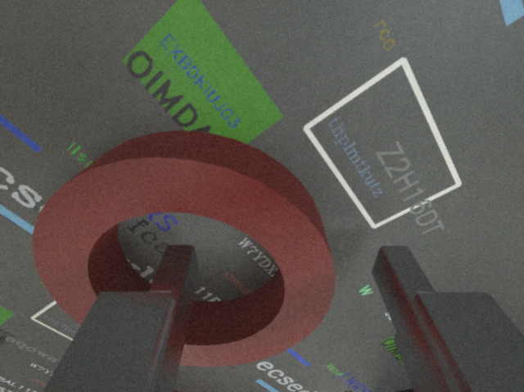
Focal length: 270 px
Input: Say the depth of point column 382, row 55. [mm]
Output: roughly 83 mm
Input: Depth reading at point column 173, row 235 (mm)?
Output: roughly 123 mm
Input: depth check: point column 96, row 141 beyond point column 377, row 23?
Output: yes
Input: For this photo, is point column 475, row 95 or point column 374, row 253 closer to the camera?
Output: point column 475, row 95
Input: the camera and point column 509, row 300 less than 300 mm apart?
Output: yes
